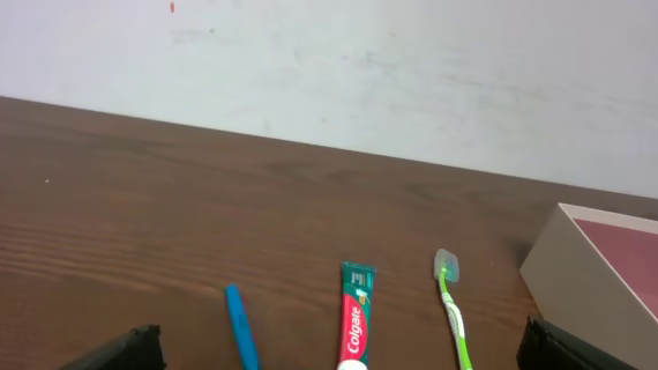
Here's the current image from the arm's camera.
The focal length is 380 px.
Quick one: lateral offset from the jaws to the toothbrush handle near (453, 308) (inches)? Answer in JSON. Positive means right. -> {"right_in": 4.2}
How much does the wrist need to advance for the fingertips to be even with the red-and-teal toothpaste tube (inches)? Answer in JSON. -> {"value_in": 8.6}
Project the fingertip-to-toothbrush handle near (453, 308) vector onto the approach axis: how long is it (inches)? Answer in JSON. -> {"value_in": 7.6}
